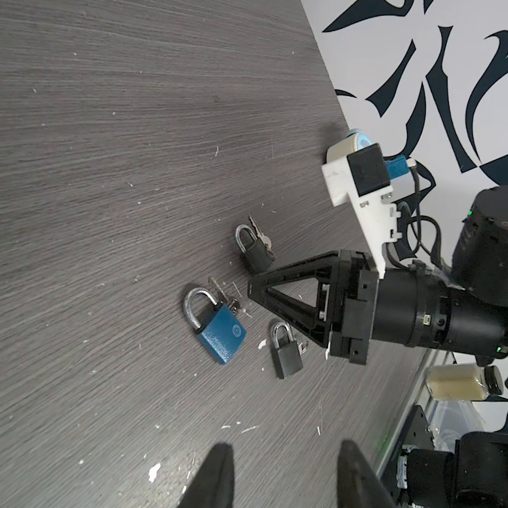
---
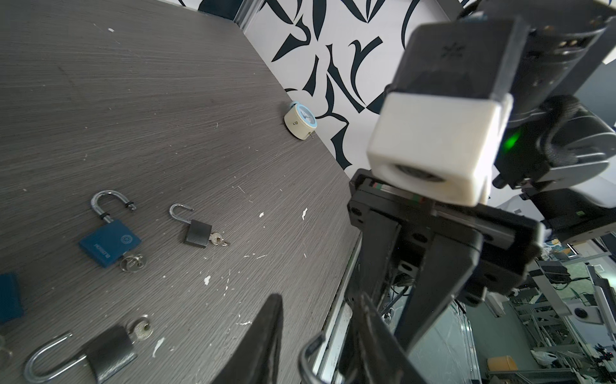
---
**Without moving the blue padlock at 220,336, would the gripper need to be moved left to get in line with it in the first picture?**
Yes.

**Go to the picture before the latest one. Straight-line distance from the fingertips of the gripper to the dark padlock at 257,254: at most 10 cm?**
No.

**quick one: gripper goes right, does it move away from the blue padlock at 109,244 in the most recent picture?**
Yes.

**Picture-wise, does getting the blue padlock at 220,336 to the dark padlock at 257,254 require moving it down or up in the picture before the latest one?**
Up.

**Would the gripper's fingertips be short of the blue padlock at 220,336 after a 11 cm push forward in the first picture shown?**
Yes.

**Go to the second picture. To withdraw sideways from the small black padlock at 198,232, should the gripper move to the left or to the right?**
Right.

